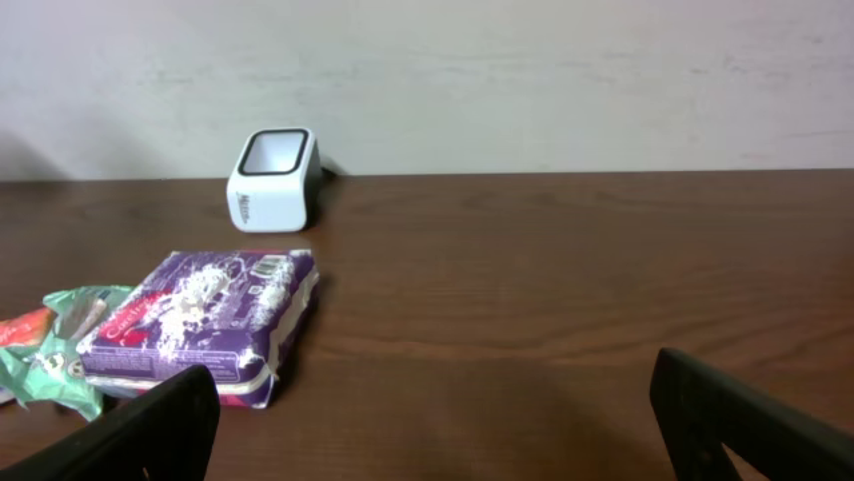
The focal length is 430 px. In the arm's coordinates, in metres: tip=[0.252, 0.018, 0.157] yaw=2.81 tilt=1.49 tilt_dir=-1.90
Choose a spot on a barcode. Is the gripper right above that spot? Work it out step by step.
Barcode: pixel (268, 265)
Where the gripper would land: below the picture
Offset right in the picture ~ -0.127 m
Offset up in the picture ~ 0.219 m
Picture right, in the arm's axes = (cos(yaw), sin(yaw)) = (cos(2.81), sin(2.81)) = (-0.946, 0.326)
Picture up, in the arm's axes = (-sin(yaw), cos(yaw)) = (-0.326, -0.946)
Move = offset right * picture right + offset up * picture up = -0.127 * (-0.946, 0.326) + 0.219 * (-0.326, -0.946) = (0.049, -0.249) m
Target = tip + move = (0.252, 0.018) + (0.049, -0.249) = (0.301, -0.231) m
Length of the move = sqrt(0.049**2 + (-0.249)**2) = 0.254 m
Lined up (within 0.02 m)? 0.254 >= 0.02, so no
